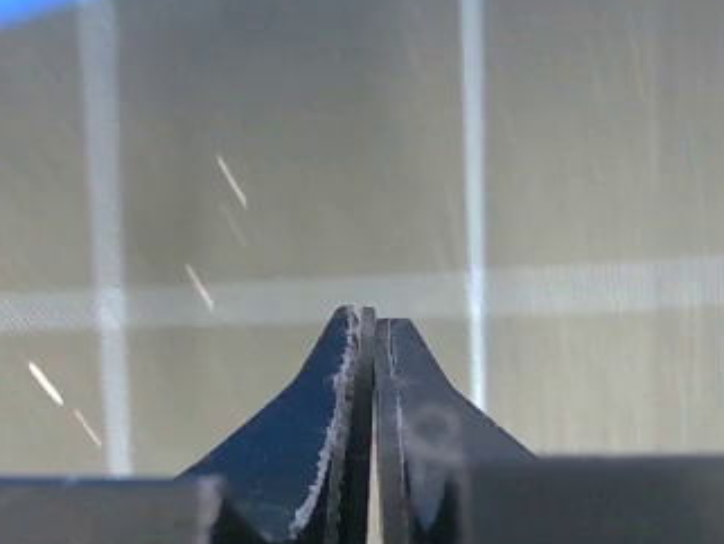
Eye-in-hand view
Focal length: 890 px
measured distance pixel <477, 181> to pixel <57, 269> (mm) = 123
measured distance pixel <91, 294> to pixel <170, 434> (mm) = 46
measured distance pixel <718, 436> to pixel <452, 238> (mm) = 105
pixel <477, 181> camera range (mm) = 259
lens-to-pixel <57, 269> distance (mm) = 254
